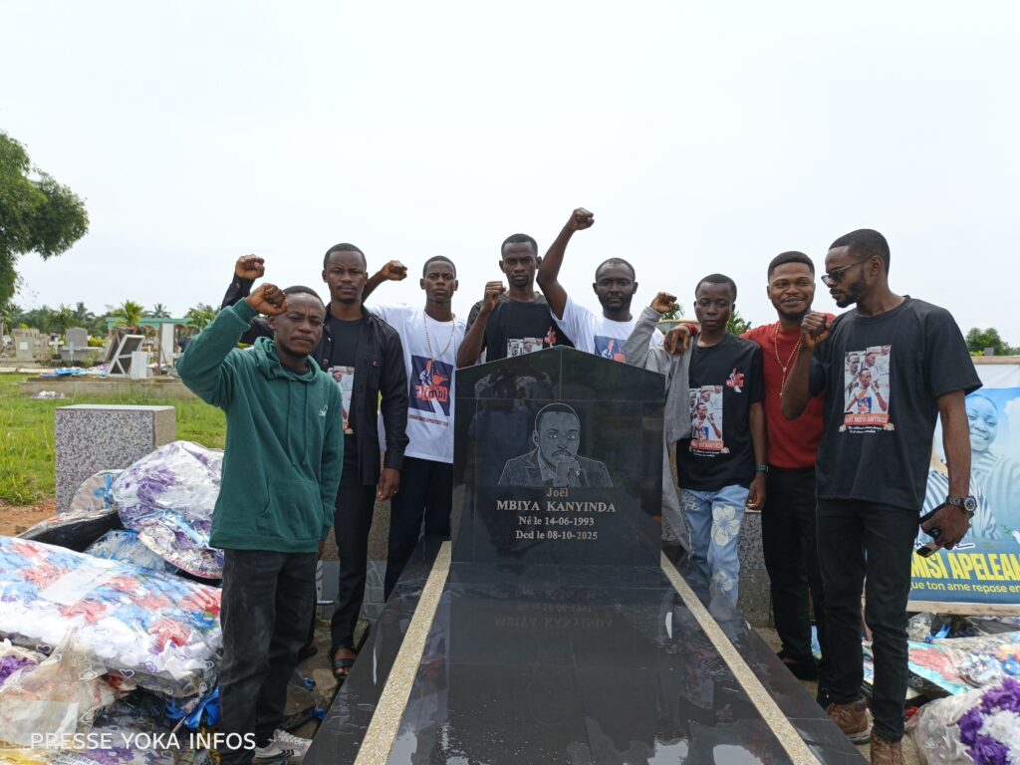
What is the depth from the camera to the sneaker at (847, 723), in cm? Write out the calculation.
Edges: (826, 713), (869, 713)
True size across the view ≈ 14.4 cm
Apparent size = 869 − 826 = 43 px
Focal length ≈ 680 px
Depth = focal length × true size / apparent size = 680 × 14.4 / 43 = 227.7 cm
